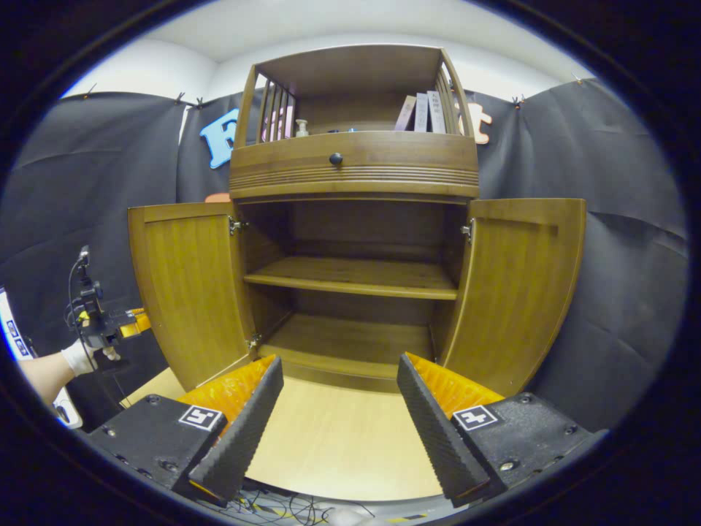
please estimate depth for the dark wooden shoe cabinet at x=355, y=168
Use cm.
44.6 cm
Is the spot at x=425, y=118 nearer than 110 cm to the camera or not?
yes
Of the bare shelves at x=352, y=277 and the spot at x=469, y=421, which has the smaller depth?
the spot at x=469, y=421
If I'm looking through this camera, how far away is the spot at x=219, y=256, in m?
0.506 m
